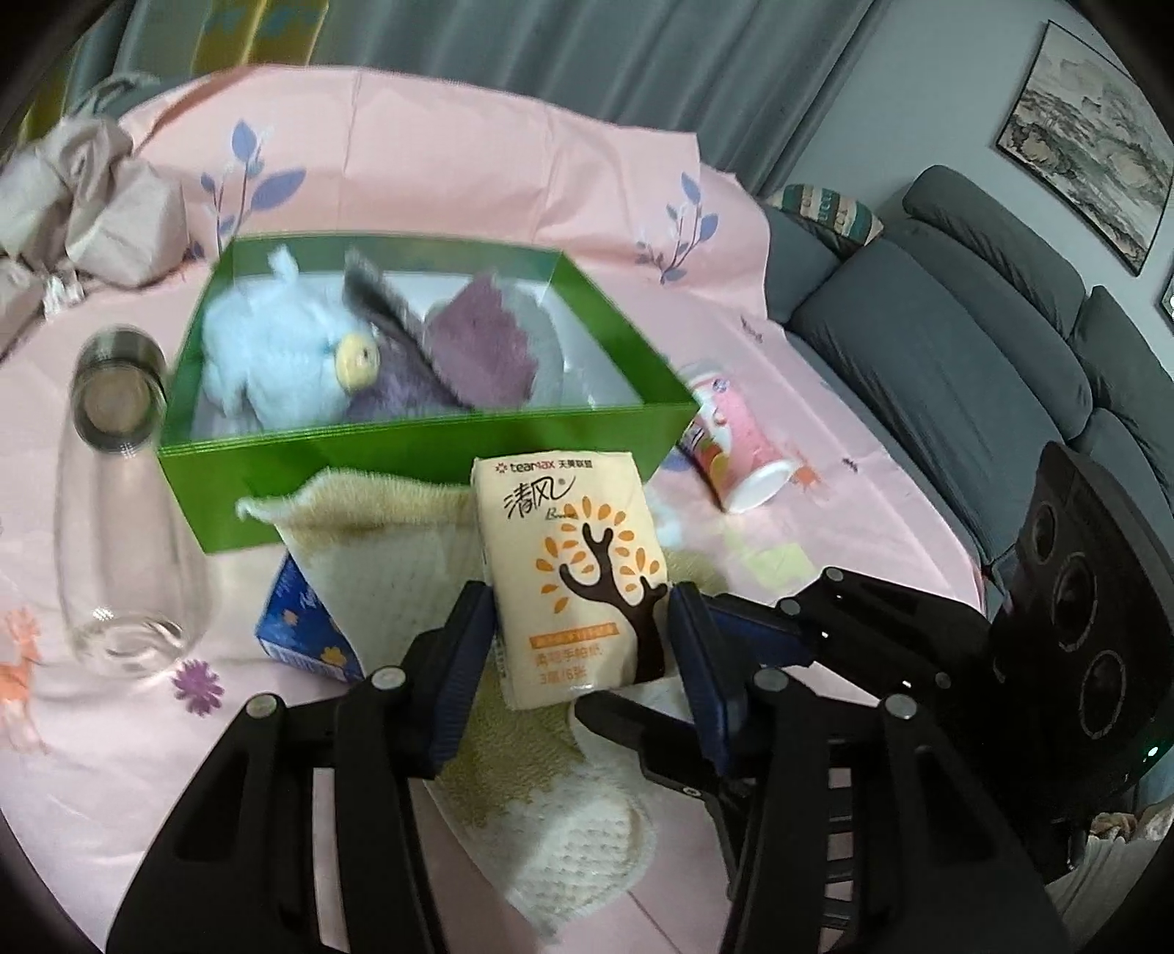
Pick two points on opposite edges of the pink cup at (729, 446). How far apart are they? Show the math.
True size ≈ 5.3 cm
Opposite edges: (700, 473), (756, 423)
Size in pixels = √((756 - 700)² + (473 - 423)²) = 75 px
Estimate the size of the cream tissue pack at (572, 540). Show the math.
True size ≈ 6.9 cm
Opposite edges: (558, 449), (595, 689)
Size in pixels = √((595 - 558)² + (689 - 449)²) = 243 px
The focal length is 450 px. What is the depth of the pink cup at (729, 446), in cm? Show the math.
Depth = focal length × true size / size in pixels = 450 × 5.3 / 75 = 31.8 cm
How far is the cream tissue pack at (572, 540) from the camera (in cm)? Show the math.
Depth = focal length × true size / size in pixels = 450 × 6.9 / 243 = 12.8 cm
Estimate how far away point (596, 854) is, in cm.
12.2
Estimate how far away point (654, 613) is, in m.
0.122
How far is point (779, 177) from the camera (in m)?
1.119
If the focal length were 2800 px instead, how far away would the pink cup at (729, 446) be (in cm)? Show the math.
Depth = focal length × true size / size in pixels = 2800 × 5.3 / 75 = 197.9 cm
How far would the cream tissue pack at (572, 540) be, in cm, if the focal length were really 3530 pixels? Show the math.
Depth = focal length × true size / size in pixels = 3530 × 6.9 / 243 = 100.2 cm
